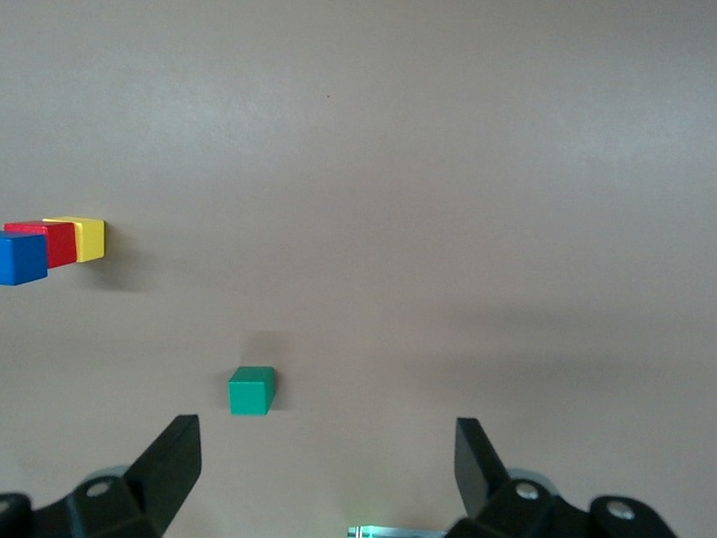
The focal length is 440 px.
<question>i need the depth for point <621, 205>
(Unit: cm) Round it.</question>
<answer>57 cm</answer>
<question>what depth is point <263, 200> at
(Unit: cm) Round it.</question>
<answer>57 cm</answer>
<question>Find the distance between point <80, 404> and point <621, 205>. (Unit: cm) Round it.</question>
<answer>81 cm</answer>
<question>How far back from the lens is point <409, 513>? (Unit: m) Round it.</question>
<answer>0.66 m</answer>
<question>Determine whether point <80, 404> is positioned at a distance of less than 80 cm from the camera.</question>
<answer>yes</answer>
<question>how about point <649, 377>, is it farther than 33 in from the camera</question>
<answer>no</answer>
